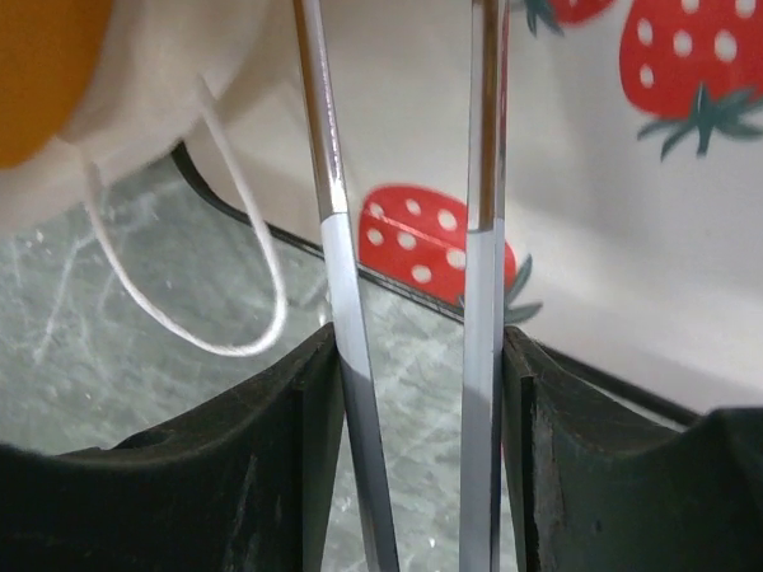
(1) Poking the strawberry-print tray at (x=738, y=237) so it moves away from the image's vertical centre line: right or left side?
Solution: left
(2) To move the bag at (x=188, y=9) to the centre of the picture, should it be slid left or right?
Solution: right
